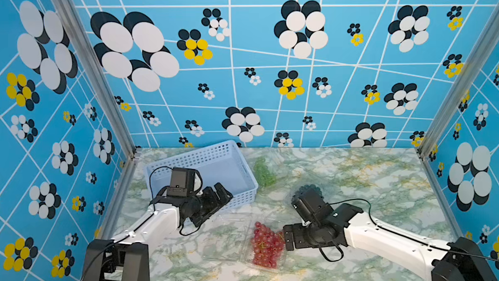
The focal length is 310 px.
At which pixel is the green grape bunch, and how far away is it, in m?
(263, 174), 1.126 m
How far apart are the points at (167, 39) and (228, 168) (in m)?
0.479
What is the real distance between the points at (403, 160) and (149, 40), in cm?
99.6
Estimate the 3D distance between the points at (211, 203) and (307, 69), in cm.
53.6
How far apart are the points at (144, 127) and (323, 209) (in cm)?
81.1
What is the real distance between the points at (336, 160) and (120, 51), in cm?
83.8
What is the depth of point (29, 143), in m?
0.736
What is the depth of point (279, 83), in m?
1.053
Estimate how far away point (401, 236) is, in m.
0.535
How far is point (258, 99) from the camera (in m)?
1.093
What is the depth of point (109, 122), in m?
1.117
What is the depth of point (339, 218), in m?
0.631
